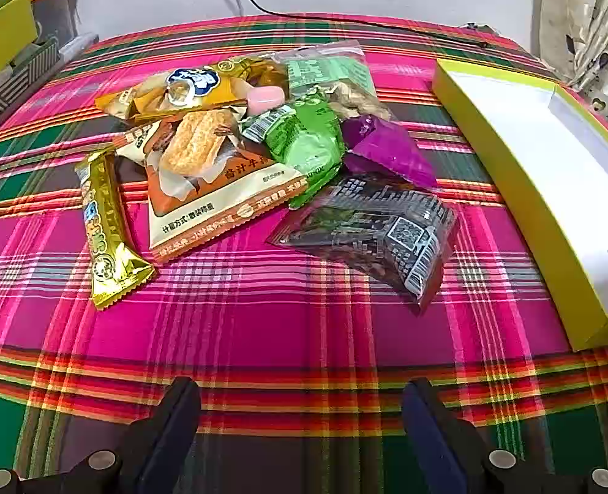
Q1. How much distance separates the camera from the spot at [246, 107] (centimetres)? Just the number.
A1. 23.4

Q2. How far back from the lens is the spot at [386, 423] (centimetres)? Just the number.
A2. 13.7

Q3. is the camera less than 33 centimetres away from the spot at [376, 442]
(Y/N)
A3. Y

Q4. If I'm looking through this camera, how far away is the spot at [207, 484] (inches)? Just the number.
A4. 4.7

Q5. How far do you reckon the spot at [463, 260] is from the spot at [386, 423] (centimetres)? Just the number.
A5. 10.1

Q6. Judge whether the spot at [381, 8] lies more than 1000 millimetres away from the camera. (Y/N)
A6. N

